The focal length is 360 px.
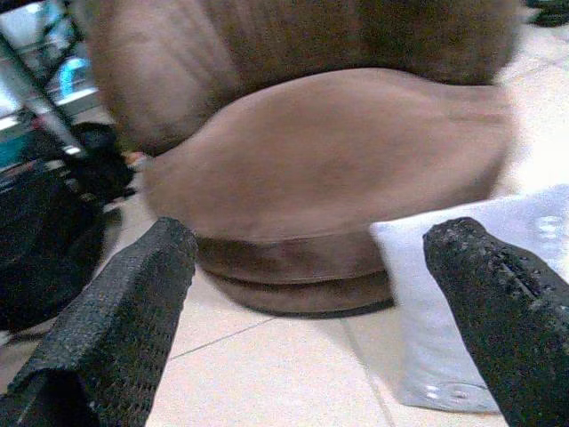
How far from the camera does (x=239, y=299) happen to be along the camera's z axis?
2.826 feet

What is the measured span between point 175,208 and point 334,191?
30.5 cm

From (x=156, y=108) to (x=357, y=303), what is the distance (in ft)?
2.013

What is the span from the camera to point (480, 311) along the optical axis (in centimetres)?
8.0

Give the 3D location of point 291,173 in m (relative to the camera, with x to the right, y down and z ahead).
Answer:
(0.013, -0.062, 0.620)

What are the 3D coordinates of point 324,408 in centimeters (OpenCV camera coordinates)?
(8.2, 39.2, 71.2)

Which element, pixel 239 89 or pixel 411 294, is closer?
pixel 411 294

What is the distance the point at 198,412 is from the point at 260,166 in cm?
54.0

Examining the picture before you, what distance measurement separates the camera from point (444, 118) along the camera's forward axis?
2.104ft

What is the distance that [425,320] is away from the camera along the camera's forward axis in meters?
0.560

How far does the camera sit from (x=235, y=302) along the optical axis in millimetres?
940

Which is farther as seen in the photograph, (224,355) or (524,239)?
(224,355)

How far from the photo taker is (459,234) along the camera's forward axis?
0.306 feet

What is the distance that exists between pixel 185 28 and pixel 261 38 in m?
0.179

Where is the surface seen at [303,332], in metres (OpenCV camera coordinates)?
(0.047, 0.284, 0.840)

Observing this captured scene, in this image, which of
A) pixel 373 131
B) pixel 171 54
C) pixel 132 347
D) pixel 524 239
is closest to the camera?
pixel 132 347

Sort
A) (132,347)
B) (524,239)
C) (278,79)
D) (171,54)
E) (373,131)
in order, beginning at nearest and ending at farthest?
1. (132,347)
2. (524,239)
3. (373,131)
4. (171,54)
5. (278,79)

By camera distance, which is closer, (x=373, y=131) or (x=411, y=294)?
(x=411, y=294)

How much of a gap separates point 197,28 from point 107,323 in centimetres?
90.7

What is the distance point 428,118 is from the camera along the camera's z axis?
0.644 meters

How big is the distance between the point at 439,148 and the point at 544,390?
0.591 metres

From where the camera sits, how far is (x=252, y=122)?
78.1 centimetres

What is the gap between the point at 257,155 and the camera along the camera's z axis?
672 millimetres
